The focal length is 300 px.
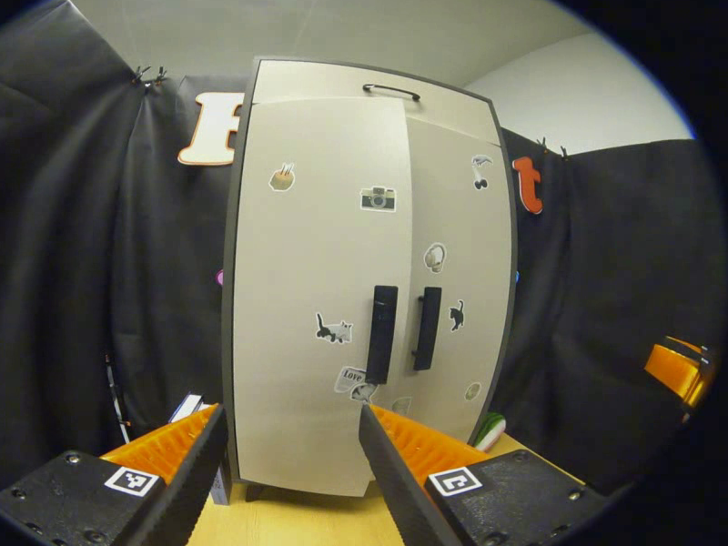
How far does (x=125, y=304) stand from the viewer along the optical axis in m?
0.581

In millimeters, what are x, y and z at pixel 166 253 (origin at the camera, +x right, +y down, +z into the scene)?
(-525, -66, 649)

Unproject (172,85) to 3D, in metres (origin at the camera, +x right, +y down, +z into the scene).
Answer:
(-0.558, -0.717, 0.597)

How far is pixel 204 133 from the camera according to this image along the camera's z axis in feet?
2.109

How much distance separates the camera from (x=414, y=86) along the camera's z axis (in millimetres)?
463

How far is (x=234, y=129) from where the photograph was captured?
0.665 m

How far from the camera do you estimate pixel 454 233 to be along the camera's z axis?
0.427 metres

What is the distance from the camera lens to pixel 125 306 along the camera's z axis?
58.1 cm

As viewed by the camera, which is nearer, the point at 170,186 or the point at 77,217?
the point at 77,217

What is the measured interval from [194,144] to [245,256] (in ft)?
1.856

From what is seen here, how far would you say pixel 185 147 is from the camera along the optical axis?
0.638m

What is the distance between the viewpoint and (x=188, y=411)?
0.473 meters

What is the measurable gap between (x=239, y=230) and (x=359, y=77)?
0.404 meters

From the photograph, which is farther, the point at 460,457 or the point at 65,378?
the point at 65,378

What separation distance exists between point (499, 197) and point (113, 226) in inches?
35.57

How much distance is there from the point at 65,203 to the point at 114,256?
24.4cm

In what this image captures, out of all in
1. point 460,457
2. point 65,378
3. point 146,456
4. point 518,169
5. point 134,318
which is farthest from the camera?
point 518,169
